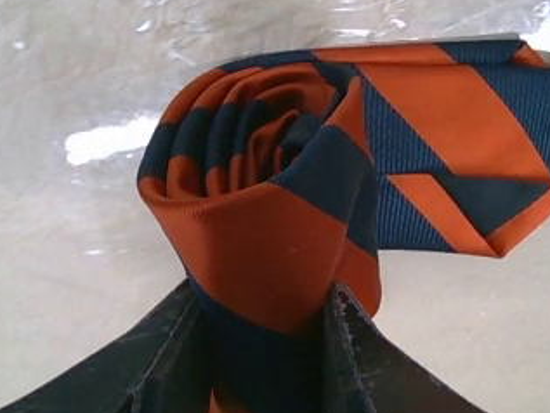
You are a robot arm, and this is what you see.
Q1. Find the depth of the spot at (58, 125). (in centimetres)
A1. Approx. 20.2 centimetres.

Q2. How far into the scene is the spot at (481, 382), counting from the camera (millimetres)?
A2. Approx. 248 millimetres.

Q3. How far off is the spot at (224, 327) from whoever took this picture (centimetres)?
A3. Approx. 12.2 centimetres.

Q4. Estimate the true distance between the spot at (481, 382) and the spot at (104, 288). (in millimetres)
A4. Approx. 139 millimetres.

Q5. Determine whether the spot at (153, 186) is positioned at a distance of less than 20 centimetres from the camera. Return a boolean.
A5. True

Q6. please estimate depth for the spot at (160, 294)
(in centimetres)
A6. Approx. 23.0 centimetres.

